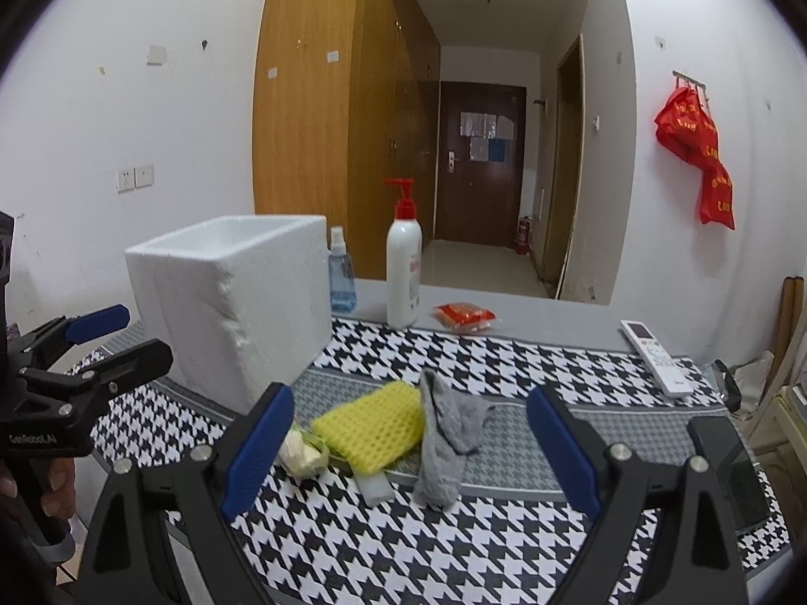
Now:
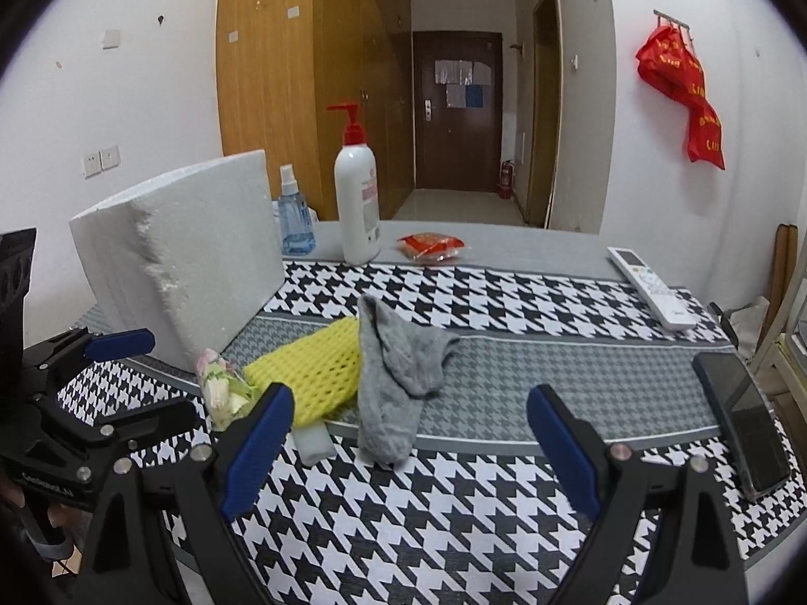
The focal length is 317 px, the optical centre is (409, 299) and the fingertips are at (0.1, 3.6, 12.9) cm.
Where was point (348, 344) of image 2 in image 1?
[402, 406]
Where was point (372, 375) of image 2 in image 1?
[433, 436]
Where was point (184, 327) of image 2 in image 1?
[251, 378]
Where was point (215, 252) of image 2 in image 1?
[281, 313]
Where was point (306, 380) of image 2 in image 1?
[371, 436]
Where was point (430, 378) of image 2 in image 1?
[473, 439]
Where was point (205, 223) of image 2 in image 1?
[276, 285]
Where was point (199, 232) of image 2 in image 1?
[271, 294]
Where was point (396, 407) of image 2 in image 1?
[446, 461]
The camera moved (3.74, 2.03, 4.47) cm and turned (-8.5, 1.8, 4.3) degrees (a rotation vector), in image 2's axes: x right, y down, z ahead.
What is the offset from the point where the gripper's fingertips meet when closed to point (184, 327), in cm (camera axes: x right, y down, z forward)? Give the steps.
Same point in image 1: (251, 378)
Lens distortion: too large to triangulate
Depth ~ 20.4 cm
Right of the camera ~ -17.8 cm
Down from the camera ~ 2.3 cm
From the fingertips = (right, down, depth) - fingertips = (-17.8, 2.3, 20.4) - (0.1, 3.6, 12.9) = (-17.9, -1.3, 7.5) cm
Would closing now pinch that exact spot? no
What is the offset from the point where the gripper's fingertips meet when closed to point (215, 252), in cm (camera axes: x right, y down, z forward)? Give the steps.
Same point in image 1: (281, 313)
Lens distortion: too large to triangulate
Depth ~ 23.4 cm
Right of the camera ~ -16.7 cm
Down from the camera ~ -4.0 cm
From the fingertips = (right, down, depth) - fingertips = (-16.7, -4.0, 23.4) - (0.1, 3.6, 12.9) = (-16.8, -7.6, 10.5) cm
Would closing now pinch that exact spot? no
